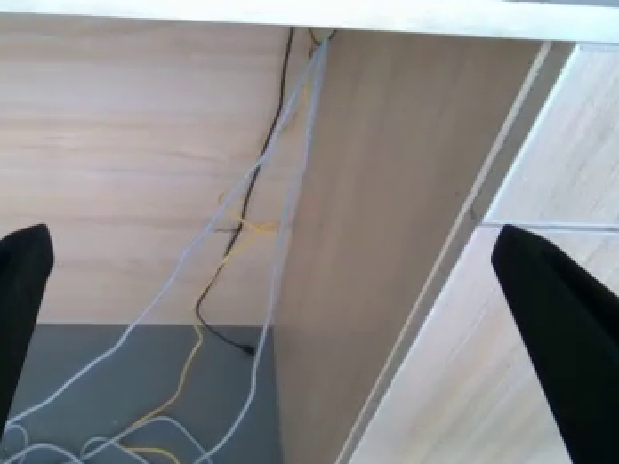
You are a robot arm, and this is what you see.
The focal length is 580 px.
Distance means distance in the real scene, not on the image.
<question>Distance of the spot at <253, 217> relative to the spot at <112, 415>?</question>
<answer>around 47.5 cm</answer>
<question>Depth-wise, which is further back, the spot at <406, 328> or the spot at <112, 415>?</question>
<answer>the spot at <112, 415></answer>
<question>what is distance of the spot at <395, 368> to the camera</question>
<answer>around 54.2 cm</answer>
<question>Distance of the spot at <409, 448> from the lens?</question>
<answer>around 66.4 cm</answer>
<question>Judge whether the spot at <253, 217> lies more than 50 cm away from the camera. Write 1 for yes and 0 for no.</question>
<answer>1</answer>
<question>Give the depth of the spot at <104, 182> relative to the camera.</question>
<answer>around 97.7 cm</answer>
